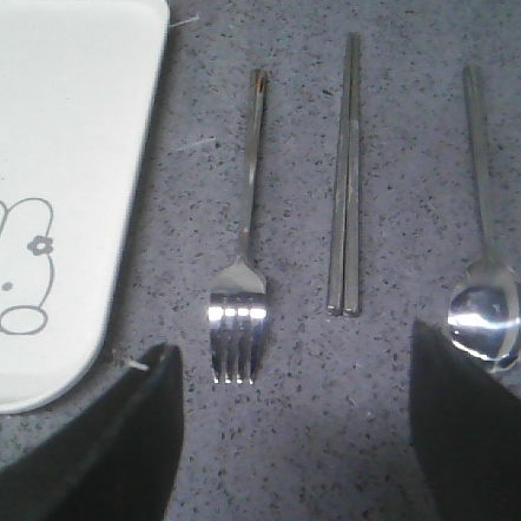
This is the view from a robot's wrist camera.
Report fingertip-to-spoon range. approx. 16.4 centimetres
Horizontal alignment with the silver fork requires moving which way, left or right? left
How much approach distance remains between the fingertips and the silver fork? approx. 12.8 centimetres
